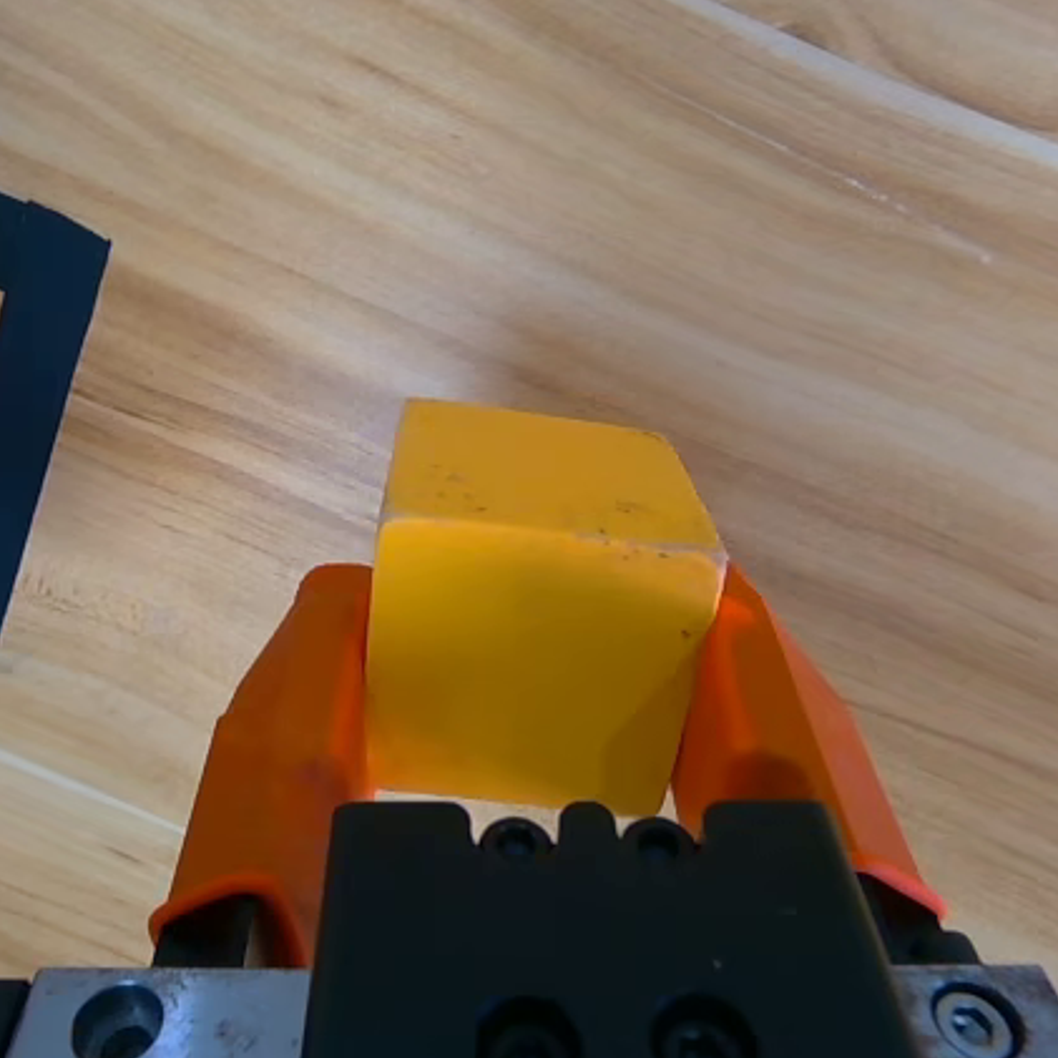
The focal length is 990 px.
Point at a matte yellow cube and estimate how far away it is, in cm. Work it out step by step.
Location: (551, 561)
Edge pixels: (372, 590), (706, 630)
Size in the image = √((706 − 372)² + (630 − 590)²) = 336 px
Real size ≈ 4.2 cm
Depth = focal length × real size ÷ size in the image = 990 × 4.2 ÷ 336 = 12.4 cm
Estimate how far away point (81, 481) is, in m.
0.225
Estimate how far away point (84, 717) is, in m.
0.242
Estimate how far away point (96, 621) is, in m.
0.235
